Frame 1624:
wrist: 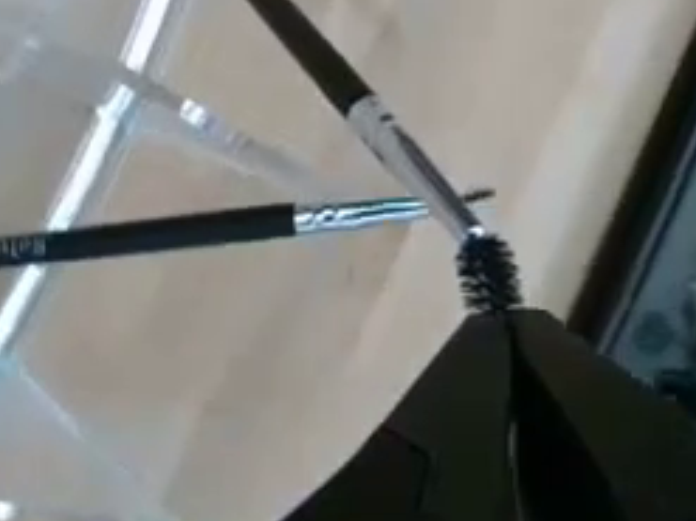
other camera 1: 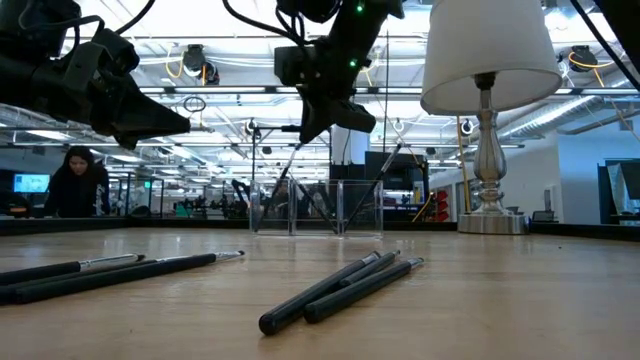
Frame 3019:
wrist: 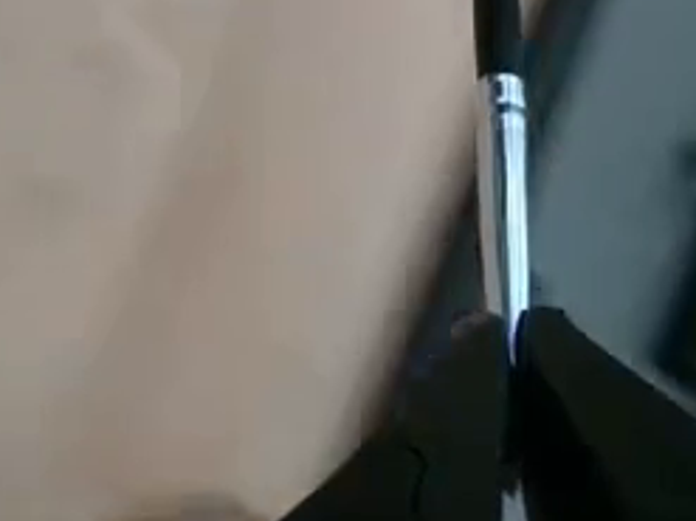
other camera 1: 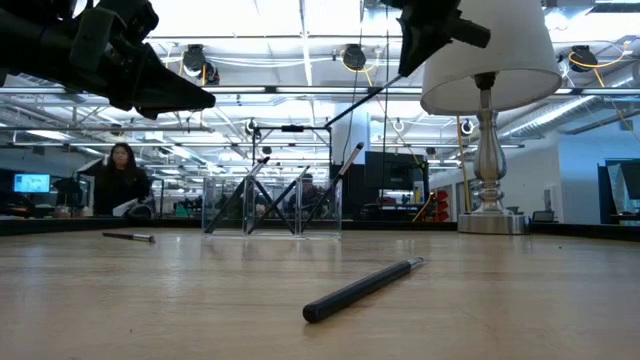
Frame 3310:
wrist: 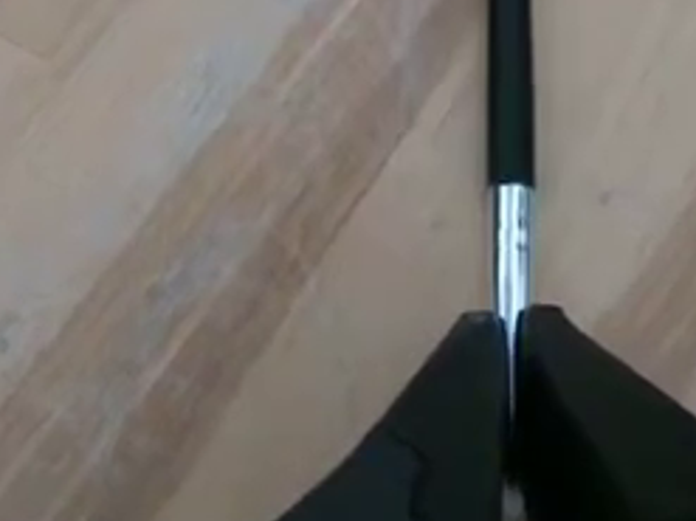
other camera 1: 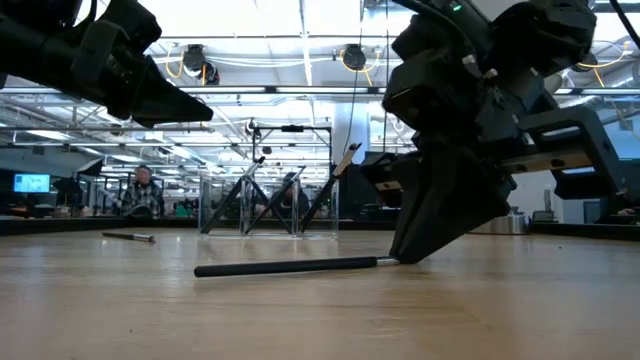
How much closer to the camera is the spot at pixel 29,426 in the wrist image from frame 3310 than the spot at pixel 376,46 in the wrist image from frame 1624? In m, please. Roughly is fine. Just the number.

0.18

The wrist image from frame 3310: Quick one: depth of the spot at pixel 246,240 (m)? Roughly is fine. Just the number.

0.09

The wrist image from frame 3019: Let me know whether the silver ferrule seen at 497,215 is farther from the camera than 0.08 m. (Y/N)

Y

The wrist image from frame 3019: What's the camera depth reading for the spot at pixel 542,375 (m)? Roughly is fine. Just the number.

0.09

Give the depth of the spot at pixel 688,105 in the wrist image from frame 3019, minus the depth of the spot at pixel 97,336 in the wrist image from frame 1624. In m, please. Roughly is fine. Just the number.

1.79

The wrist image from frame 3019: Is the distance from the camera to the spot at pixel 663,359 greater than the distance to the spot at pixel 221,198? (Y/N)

Y

